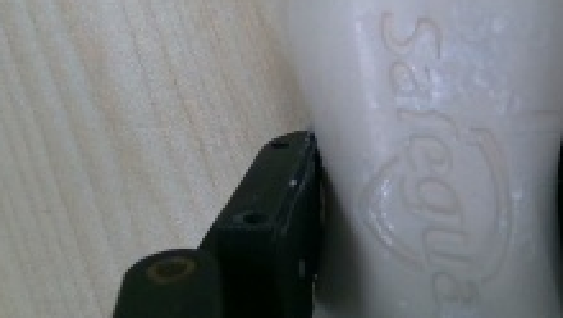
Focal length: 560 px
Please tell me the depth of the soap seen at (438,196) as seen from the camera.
about 7.2 cm
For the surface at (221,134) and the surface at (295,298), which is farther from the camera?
the surface at (221,134)
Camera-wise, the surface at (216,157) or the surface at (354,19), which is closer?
the surface at (354,19)
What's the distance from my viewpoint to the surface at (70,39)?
about 12.6 cm
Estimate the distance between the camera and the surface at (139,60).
about 12.3 cm
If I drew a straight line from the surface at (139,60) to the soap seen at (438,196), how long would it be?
about 7.6 cm
